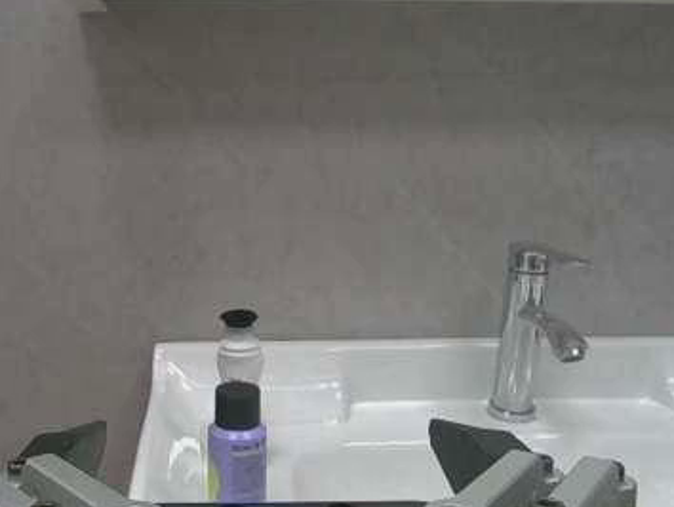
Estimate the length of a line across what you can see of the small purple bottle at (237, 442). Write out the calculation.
Real size ~ 4.2 cm
Opposite edges: (208, 442), (265, 442)
Size in the image = 265 - 208 = 57 px
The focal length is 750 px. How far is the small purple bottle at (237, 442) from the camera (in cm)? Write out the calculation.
Depth = focal length * real size / size in the image = 750 * 4.2 / 57 = 55.3 cm
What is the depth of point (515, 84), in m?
0.83
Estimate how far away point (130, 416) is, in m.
0.88
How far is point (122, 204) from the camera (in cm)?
83.8
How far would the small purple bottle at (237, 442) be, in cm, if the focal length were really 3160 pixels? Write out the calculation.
Depth = focal length * real size / size in the image = 3160 * 4.2 / 57 = 232.8 cm
